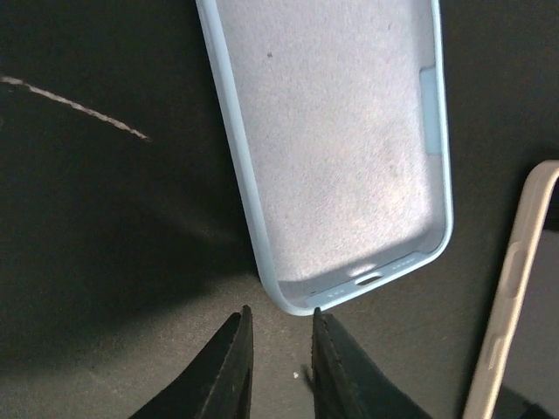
### Would turning the camera left reduce the error in centring the phone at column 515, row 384?
No

### If air were blown at the phone from the photo's middle outward, which way would the phone be pushed, right or left?
Right

